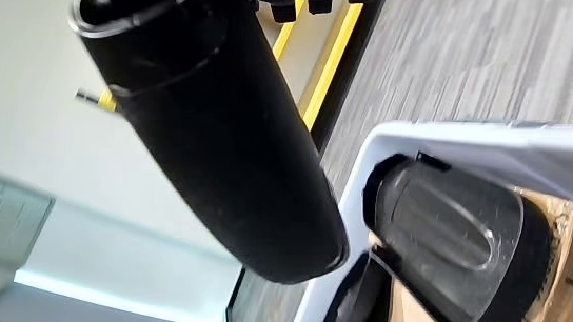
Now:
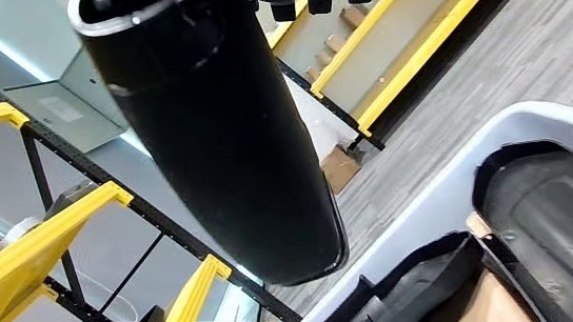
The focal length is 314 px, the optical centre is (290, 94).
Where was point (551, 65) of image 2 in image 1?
[412, 81]
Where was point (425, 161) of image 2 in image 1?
hidden
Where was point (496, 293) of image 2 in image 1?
[403, 291]
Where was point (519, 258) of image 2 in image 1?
[403, 255]
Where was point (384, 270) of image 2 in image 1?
[321, 311]
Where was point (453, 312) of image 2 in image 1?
out of view
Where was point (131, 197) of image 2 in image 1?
out of view
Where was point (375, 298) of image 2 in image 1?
out of view
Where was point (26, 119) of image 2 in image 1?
out of view
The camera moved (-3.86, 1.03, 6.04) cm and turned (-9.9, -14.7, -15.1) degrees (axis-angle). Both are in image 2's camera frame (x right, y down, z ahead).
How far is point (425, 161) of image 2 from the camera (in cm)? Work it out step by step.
Same point in image 1: hidden, so can't triangulate
Depth ≈ 140.0 cm
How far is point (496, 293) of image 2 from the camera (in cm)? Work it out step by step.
Same point in image 1: (403, 291)
Lens distortion: small
With the camera's turn undone = (403, 291) rotated by (9.9, 14.7, 15.1) degrees = (435, 271)
Disparity in x = 435 - 496 = -61 px
Pixels from centre = 435 - 290 = 145 px
Depth = (focal length × move right - pixels from centre × move ahead) / disparity = (314 × (-3.86) - 145 × 6.04) / (-61) = (-1212.04 - 875.8) / (-61) = -2087.84 / (-61) = 34.2 cm
